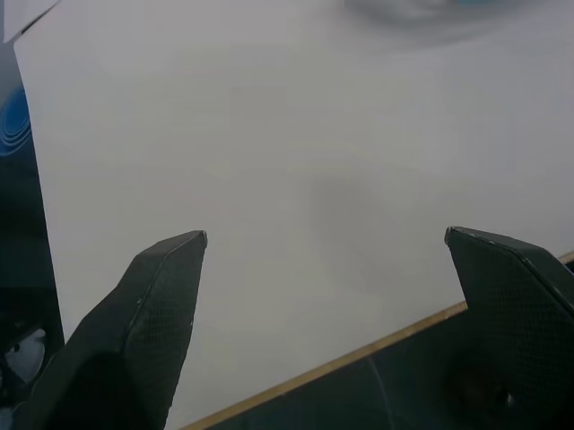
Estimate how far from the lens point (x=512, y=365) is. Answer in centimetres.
7.2 cm
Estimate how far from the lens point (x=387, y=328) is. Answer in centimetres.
14.1 cm
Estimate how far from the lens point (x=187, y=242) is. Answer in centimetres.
8.6 cm
